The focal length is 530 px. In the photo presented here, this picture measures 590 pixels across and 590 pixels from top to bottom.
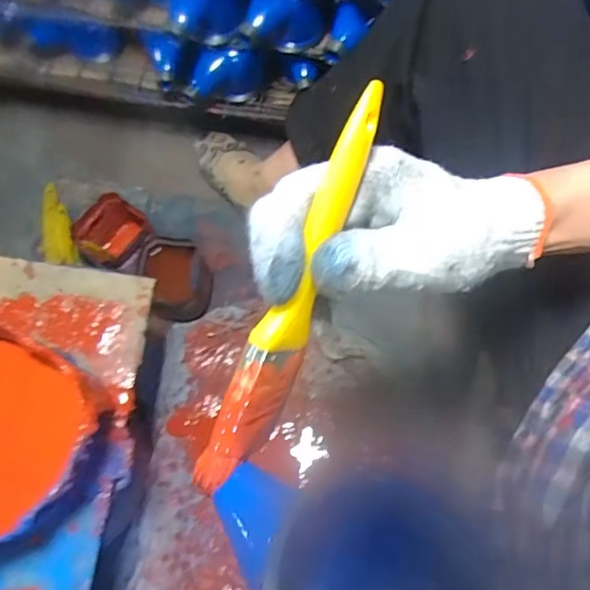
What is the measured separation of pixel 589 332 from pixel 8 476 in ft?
1.443

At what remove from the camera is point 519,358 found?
46.0cm

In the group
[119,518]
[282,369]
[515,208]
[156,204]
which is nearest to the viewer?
[282,369]

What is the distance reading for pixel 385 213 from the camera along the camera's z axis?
0.235 meters

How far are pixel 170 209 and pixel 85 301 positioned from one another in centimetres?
32.1

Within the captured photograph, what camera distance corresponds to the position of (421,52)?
0.405 m

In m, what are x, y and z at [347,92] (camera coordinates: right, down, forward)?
(0.047, -0.183, 0.479)

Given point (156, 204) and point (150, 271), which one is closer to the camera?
point (150, 271)

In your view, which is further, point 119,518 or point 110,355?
point 119,518

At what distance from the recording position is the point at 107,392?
0.474 m

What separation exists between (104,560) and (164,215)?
45.6 centimetres

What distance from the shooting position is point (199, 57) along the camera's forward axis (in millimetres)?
644

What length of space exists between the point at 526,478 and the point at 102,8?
25.77 inches

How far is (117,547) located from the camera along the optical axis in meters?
0.621

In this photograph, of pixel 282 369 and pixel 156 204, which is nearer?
pixel 282 369

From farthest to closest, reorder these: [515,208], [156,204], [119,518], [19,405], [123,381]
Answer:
[156,204] > [119,518] > [123,381] > [19,405] > [515,208]

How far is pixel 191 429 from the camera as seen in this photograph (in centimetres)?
67.9

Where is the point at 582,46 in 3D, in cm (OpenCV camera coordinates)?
(20.2, -17.5, 37.5)

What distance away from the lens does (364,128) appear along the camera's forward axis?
21.4 centimetres

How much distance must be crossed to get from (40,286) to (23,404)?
124 mm

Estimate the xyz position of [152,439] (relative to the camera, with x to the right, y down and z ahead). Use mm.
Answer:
(-179, 182, 668)

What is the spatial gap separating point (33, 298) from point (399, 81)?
372 millimetres

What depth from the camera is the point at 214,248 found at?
0.763 meters
